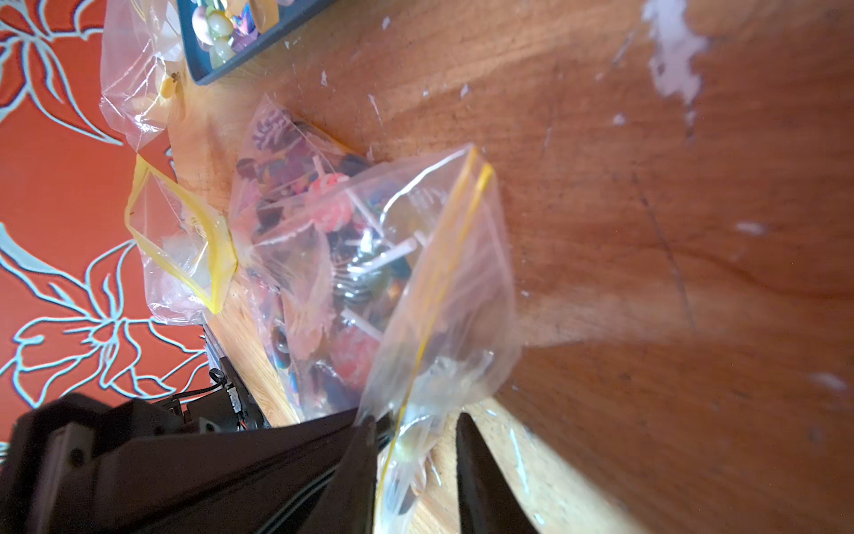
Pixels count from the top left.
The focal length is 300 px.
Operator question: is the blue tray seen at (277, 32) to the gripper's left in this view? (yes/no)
yes
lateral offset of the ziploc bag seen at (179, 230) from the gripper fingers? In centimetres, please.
Close to 24.8 centimetres left.
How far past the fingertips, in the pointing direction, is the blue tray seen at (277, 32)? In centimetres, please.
13.0 centimetres more.
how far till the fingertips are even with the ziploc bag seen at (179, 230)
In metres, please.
I'd say 0.223 metres.
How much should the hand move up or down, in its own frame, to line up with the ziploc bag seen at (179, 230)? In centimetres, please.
Go 2.4 centimetres down.
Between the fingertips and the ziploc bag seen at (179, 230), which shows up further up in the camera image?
The ziploc bag seen at (179, 230) is further up in the camera image.
